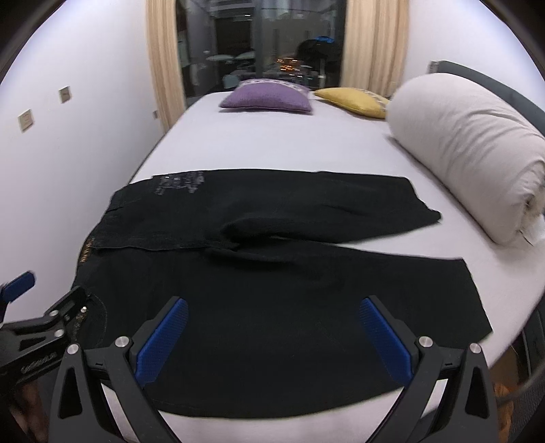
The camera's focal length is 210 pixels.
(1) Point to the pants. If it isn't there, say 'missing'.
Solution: 272,300
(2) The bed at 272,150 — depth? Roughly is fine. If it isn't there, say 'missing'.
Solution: 54 cm
